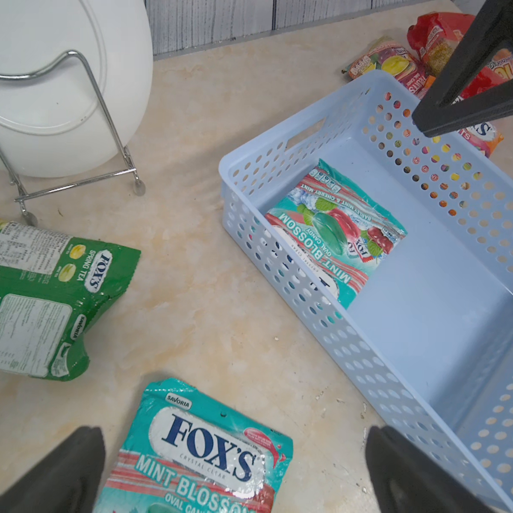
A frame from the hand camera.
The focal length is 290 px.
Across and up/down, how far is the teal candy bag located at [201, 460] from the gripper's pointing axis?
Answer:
left: 20 millimetres and down: 139 millimetres
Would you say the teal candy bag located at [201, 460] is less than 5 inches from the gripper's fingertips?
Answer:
no
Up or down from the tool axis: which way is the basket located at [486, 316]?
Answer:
down
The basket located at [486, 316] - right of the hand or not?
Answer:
yes
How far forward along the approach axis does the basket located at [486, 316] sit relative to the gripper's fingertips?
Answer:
205 millimetres
